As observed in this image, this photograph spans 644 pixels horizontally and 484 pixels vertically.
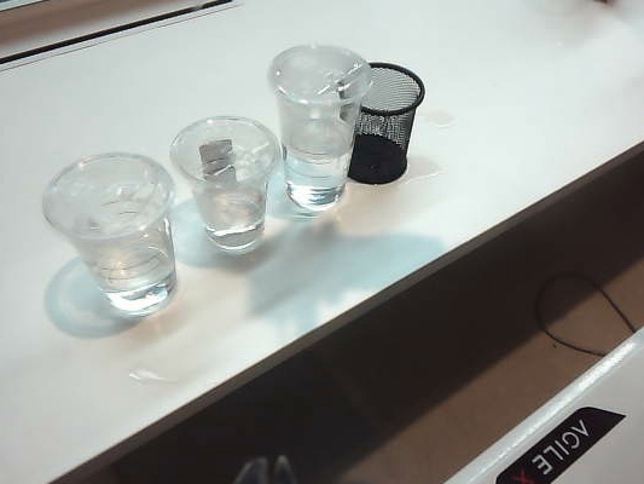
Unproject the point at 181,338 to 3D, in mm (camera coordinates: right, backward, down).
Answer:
(-125, -485, 85)

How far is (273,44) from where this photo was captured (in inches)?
31.79

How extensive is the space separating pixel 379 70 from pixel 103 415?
1.414ft

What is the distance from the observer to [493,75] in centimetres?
78.3

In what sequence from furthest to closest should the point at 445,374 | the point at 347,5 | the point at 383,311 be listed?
the point at 383,311 → the point at 445,374 → the point at 347,5

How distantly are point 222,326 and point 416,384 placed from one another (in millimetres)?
849

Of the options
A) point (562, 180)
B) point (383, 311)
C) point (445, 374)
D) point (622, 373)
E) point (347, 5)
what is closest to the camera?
point (622, 373)

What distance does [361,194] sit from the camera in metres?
0.615

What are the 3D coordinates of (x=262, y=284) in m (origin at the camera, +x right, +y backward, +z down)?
(-0.057, -0.528, 0.042)

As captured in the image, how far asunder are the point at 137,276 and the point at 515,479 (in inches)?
13.45

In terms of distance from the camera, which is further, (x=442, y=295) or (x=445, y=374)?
(x=442, y=295)

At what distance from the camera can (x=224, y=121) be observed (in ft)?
1.681

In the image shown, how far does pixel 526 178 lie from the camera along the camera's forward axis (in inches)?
25.45

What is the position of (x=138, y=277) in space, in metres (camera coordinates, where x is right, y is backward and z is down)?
(-0.152, -0.454, 0.030)

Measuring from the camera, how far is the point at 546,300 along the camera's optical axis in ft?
4.647

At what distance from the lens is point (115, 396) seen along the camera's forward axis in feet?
1.466

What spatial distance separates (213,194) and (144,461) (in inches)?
33.26

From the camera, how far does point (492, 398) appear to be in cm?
123.3

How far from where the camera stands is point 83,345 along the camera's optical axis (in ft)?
1.560

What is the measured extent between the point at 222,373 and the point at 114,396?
0.290 feet

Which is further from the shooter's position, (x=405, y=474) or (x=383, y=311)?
(x=383, y=311)

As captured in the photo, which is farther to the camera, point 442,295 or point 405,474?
point 442,295

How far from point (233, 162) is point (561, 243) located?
130.4 cm
